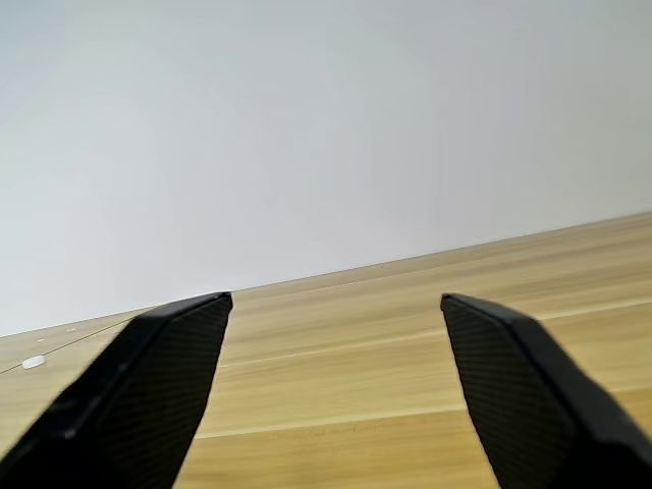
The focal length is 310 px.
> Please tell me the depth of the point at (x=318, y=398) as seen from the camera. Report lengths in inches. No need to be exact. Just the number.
10
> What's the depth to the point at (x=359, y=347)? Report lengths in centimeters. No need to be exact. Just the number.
33
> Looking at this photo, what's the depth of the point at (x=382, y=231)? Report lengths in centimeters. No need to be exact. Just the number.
58
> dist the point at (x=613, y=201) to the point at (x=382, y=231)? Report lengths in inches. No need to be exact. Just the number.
16
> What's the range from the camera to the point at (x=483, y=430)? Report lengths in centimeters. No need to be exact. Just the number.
8
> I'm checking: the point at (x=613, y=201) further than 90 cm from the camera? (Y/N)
N
